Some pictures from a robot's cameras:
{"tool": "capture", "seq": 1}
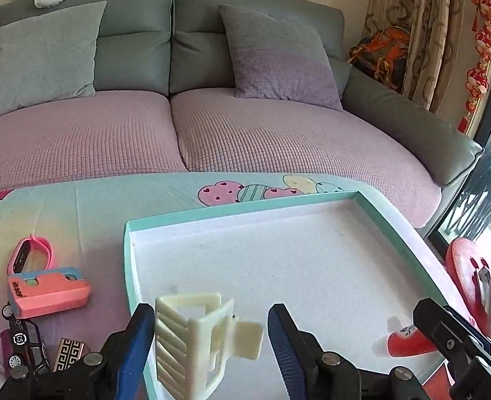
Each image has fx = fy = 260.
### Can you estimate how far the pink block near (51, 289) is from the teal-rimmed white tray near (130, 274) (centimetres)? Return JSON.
{"estimate_cm": 6.5}

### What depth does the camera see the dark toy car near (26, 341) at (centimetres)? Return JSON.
{"estimate_cm": 11.0}

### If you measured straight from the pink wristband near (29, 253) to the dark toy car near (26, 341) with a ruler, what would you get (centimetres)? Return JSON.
{"estimate_cm": 11.4}

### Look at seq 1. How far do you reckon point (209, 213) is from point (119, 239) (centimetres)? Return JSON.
{"estimate_cm": 9.6}

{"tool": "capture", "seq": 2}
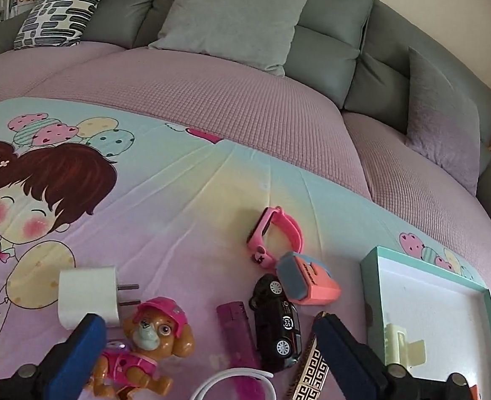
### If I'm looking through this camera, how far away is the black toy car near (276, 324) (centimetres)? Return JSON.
{"estimate_cm": 15.8}

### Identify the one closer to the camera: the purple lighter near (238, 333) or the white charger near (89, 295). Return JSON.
{"estimate": "white charger"}

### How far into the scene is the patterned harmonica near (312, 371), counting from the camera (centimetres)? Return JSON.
{"estimate_cm": 15.2}

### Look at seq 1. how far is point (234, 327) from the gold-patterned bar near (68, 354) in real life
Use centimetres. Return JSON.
{"estimate_cm": 12.8}

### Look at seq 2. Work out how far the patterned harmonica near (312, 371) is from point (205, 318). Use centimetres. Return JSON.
{"estimate_cm": 9.0}

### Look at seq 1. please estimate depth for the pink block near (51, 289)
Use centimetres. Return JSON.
{"estimate_cm": 14.4}

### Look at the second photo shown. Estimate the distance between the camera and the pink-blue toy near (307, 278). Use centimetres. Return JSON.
{"estimate_cm": 16.6}

